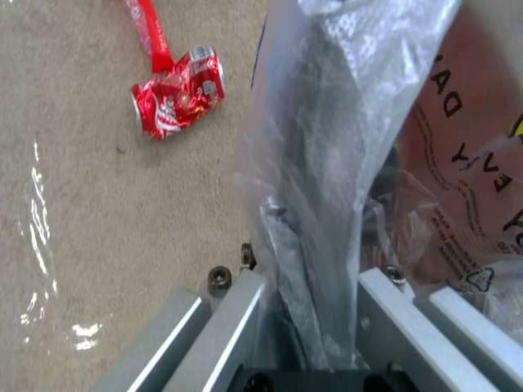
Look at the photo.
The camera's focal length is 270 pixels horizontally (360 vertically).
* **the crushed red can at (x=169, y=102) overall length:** 12.8 cm
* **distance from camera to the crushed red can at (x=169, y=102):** 37.4 cm
